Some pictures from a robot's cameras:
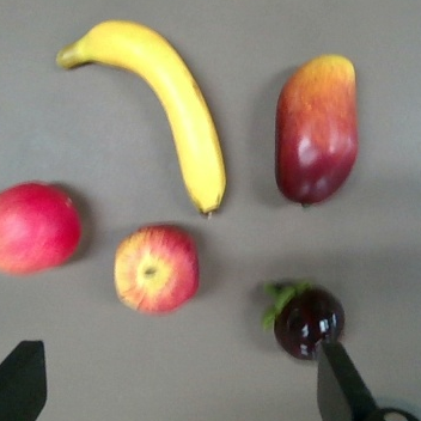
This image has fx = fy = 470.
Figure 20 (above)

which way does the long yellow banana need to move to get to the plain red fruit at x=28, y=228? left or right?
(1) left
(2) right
(1) left
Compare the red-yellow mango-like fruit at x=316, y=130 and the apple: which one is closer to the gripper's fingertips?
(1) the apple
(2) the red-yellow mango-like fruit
(1) the apple
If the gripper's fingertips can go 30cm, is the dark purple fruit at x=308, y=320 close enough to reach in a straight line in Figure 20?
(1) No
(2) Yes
(2) Yes
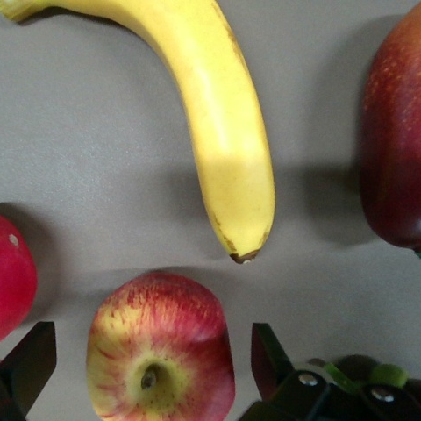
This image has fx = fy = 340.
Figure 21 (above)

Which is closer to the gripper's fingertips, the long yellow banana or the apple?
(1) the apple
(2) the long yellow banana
(1) the apple
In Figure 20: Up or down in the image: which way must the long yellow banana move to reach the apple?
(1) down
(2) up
(1) down
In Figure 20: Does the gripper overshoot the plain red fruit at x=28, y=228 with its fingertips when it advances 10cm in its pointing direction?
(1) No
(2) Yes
(1) No
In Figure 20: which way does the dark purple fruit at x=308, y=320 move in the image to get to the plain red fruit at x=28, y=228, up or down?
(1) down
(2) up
(2) up
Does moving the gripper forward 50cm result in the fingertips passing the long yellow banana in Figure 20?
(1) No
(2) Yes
(2) Yes
